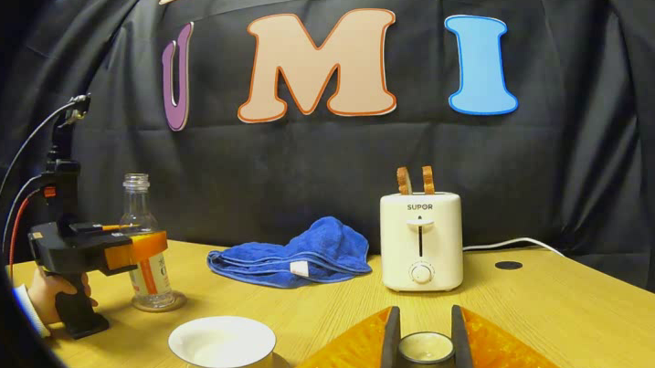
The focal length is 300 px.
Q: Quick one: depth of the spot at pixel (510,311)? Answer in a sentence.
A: From the viewpoint of this photo, the spot at pixel (510,311) is 11.8 inches away.
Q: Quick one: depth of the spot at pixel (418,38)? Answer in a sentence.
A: From the viewpoint of this photo, the spot at pixel (418,38) is 24.7 inches away.
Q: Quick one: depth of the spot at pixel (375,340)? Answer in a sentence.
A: From the viewpoint of this photo, the spot at pixel (375,340) is 4.4 inches away.
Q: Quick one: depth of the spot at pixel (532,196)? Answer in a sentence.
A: From the viewpoint of this photo, the spot at pixel (532,196) is 21.8 inches away.
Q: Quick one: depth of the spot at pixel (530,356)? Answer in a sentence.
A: From the viewpoint of this photo, the spot at pixel (530,356) is 2.8 inches away.
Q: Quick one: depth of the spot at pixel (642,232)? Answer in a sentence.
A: From the viewpoint of this photo, the spot at pixel (642,232) is 14.3 inches away.
